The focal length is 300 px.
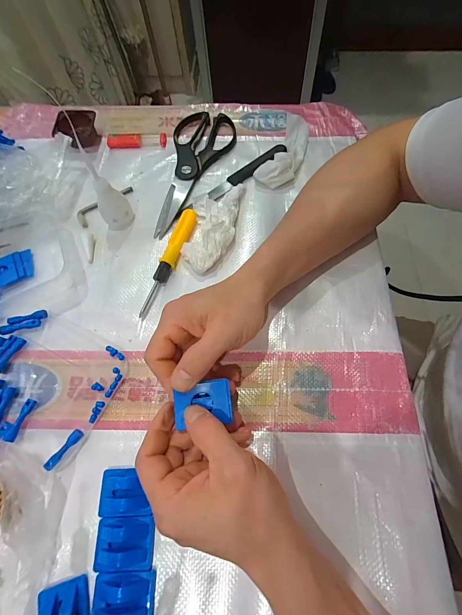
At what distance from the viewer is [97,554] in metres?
0.24

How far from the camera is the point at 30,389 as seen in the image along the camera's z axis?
30.1cm

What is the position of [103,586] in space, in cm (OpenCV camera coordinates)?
(-9.3, 20.6, 23.0)

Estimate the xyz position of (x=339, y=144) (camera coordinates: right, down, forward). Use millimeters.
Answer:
(162, -241, 432)

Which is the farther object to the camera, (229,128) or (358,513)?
(229,128)

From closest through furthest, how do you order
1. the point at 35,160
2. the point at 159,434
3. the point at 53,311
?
the point at 159,434
the point at 53,311
the point at 35,160

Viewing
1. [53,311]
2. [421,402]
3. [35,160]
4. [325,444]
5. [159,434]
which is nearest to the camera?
[159,434]

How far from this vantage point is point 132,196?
399 mm

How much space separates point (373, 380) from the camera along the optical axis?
282 mm

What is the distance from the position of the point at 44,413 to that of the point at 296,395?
0.776 ft

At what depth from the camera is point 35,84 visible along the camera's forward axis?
90.2 centimetres

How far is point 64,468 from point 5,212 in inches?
11.10

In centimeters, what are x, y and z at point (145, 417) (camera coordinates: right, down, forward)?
(-7.8, 10.1, 28.4)

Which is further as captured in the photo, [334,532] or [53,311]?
[53,311]

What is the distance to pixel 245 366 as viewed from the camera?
0.974 ft

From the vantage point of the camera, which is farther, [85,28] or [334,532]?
[85,28]

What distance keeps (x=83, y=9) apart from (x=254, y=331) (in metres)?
1.57

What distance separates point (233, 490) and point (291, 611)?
0.07 m

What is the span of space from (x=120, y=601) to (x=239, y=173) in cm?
43.5

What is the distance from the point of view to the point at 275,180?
1.258 ft

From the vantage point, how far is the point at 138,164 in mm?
419

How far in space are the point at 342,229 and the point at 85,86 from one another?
1.29 metres

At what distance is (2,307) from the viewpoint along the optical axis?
332mm
